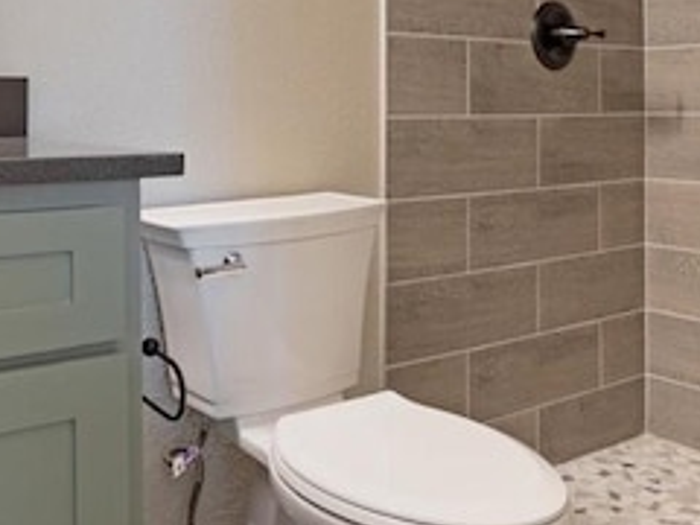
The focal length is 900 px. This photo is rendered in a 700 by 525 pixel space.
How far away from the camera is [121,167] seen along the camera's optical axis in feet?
3.48

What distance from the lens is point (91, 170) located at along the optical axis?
104 cm

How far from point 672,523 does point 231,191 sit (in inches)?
50.3

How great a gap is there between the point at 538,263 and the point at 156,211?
115 cm

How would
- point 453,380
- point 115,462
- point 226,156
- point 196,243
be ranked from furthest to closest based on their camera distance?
point 453,380 → point 226,156 → point 196,243 → point 115,462

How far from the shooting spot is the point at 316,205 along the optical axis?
1741 mm

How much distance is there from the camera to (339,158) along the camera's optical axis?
201cm

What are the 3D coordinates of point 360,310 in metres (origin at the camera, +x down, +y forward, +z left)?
(0.08, 1.77, -0.01)

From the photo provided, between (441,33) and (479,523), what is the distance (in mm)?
1243

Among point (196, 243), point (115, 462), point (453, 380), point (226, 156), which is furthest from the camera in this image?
point (453, 380)

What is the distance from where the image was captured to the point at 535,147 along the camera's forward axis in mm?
2379

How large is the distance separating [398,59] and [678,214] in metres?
1.06

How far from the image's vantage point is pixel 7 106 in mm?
1505

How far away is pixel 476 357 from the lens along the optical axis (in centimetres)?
232

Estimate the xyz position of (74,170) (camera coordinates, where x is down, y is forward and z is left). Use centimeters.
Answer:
(-11, 102, 32)

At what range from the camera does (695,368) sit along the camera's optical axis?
2.68 metres

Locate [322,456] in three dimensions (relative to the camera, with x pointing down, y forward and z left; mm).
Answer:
(284, 1423, 48)

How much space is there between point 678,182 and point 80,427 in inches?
80.5

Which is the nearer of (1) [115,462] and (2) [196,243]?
(1) [115,462]

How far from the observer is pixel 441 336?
2.24 meters

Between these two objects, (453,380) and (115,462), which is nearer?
(115,462)

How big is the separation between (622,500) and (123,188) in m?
1.71

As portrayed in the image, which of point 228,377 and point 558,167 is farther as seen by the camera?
point 558,167
